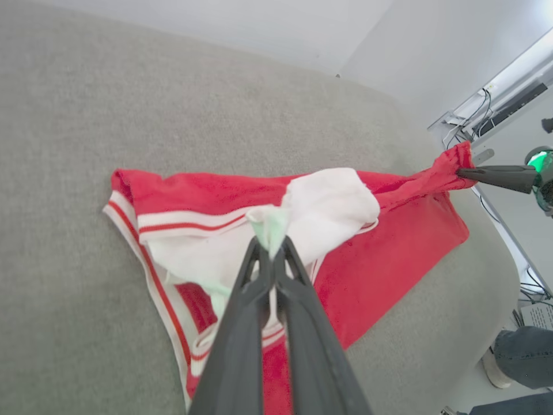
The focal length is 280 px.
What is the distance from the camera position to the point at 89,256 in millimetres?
168

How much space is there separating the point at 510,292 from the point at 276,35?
0.575m

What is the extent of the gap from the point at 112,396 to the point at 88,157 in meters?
0.151

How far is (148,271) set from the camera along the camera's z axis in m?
0.177

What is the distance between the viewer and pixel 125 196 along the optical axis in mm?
189

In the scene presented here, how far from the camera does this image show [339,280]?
25.3cm

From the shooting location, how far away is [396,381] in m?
0.238

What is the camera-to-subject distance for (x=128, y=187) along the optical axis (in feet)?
0.623

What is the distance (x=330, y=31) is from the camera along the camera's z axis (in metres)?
0.576

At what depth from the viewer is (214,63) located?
32.5 centimetres

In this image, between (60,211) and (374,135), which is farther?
(374,135)

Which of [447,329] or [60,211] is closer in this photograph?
[60,211]

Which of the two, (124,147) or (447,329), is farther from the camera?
(447,329)

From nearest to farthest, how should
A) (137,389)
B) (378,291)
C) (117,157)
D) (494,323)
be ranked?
(137,389) < (117,157) < (378,291) < (494,323)

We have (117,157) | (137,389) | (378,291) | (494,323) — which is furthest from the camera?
(494,323)

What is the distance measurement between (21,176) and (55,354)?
0.360 feet

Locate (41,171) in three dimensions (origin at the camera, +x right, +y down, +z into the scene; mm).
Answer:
(-152, -23, 178)

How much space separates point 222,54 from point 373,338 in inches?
13.74

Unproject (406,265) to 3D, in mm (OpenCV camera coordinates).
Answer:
(136, 60, 301)

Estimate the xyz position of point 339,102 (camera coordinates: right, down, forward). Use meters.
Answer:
(0.091, -0.153, 0.410)

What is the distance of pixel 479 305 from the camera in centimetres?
33.8

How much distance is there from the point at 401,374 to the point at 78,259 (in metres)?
0.259

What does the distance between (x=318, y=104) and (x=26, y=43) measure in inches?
12.25
